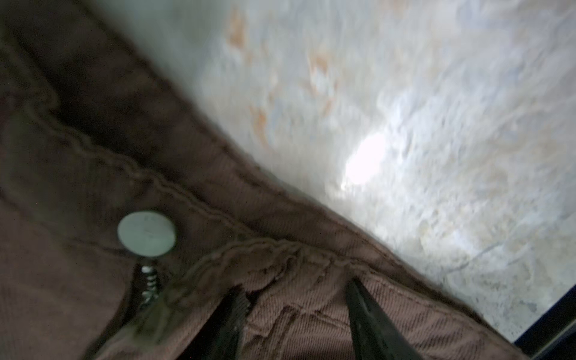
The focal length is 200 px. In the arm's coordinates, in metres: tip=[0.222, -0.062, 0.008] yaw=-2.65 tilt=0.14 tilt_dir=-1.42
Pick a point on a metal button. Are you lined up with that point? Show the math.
Metal button: pixel (146, 233)
Spot straight below the gripper: (293, 291)
Offset right in the picture ≈ -0.059 m
Offset up in the picture ≈ 0.033 m
Picture right, in the arm's axes = (cos(yaw), sin(yaw)) = (cos(-2.65), sin(-2.65)) = (-0.882, -0.472)
Picture up, in the arm's axes = (-sin(yaw), cos(yaw)) = (0.472, -0.882)
Move = offset right × picture right + offset up × picture up = -0.059 × (-0.882, -0.472) + 0.033 × (0.472, -0.882) = (0.068, -0.001) m
Goal = tip + move = (0.222, -0.062) + (0.068, -0.001) = (0.290, -0.063) m
Length of the move = √(0.068² + (-0.001)²) = 0.068 m
Lined up (within 0.02 m)? 0.068 ≥ 0.02, so no
